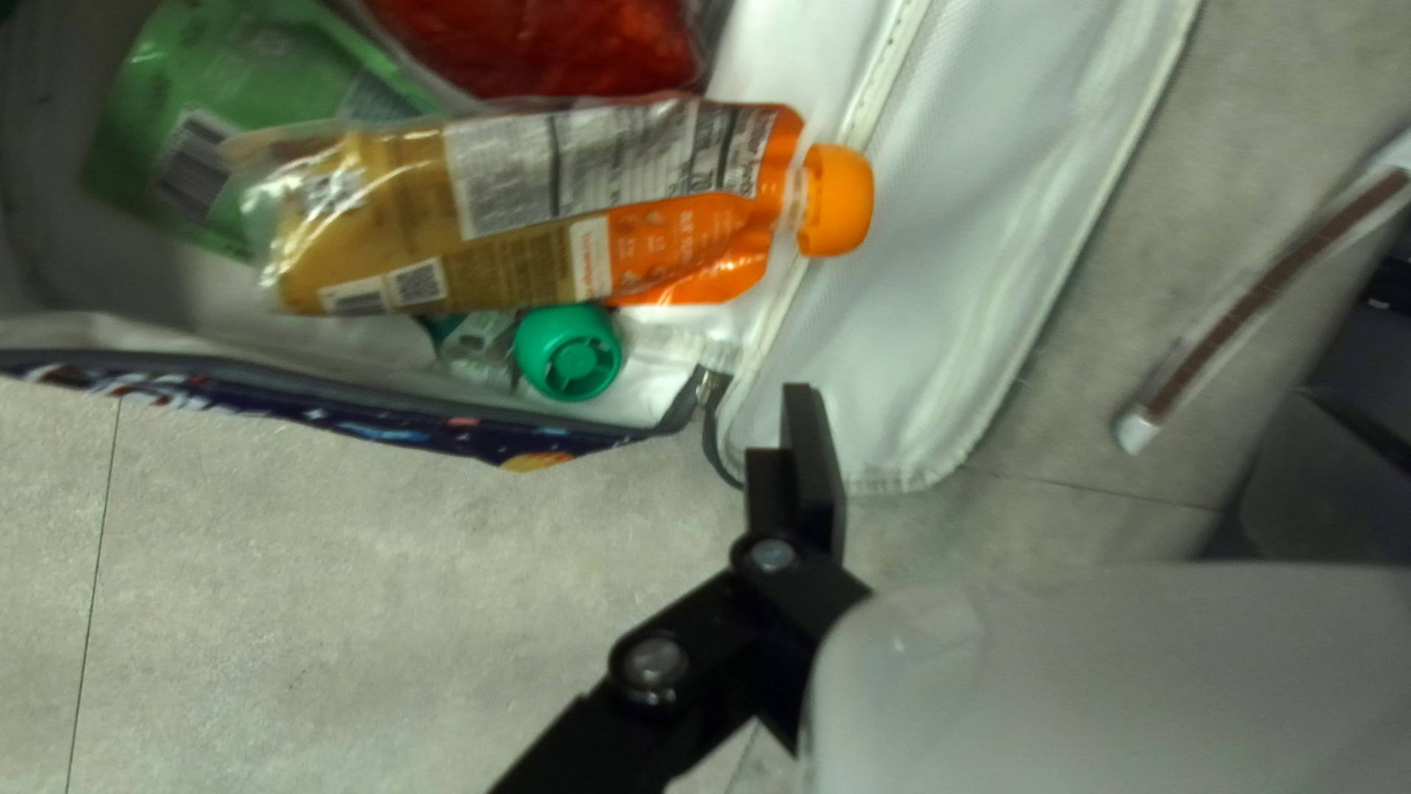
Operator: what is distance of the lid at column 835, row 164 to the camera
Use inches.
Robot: 8.8in
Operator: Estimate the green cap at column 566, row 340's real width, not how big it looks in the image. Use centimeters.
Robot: 3.2cm
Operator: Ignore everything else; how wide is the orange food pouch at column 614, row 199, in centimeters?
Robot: 5.2cm
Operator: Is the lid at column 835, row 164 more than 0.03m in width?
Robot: No
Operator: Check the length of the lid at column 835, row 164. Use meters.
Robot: 0.031m
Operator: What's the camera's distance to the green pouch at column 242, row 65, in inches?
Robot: 7.8in
